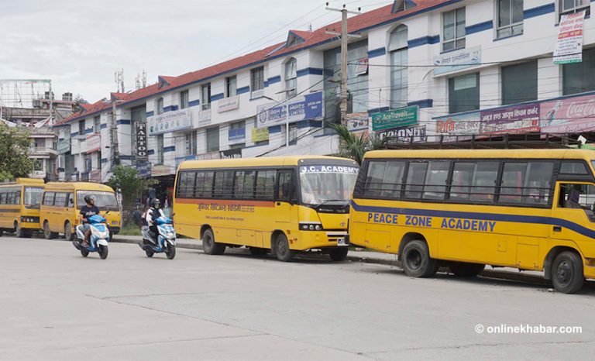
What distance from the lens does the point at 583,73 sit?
27078 mm

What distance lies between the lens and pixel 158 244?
2175 centimetres

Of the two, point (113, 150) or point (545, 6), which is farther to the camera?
point (113, 150)

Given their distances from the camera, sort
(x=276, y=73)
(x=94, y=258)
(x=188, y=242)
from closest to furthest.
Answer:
(x=94, y=258)
(x=188, y=242)
(x=276, y=73)

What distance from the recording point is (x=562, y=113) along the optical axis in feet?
87.5

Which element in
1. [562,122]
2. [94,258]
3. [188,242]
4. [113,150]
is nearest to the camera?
[94,258]

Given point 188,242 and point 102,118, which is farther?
point 102,118

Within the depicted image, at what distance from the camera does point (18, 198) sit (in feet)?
132

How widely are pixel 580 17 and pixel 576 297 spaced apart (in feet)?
51.6

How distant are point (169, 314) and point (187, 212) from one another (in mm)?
15790

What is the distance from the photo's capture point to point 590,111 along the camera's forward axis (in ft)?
84.1

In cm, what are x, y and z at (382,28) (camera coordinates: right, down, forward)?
(398, -714, 3606)

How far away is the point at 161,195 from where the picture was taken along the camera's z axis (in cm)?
5778

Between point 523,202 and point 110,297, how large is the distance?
802 cm

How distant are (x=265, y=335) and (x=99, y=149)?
59328 millimetres

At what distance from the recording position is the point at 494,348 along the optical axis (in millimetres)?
8117

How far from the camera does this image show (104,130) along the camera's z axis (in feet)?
214

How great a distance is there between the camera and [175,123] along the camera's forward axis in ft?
179

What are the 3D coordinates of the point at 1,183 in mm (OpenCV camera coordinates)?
(-17071, 156, 44312)

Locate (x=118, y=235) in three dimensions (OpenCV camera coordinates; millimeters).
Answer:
(-9475, 2898, 40812)

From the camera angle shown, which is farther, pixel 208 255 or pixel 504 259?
pixel 208 255

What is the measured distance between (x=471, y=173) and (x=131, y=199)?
35.4 meters

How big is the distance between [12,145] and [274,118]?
22580 millimetres
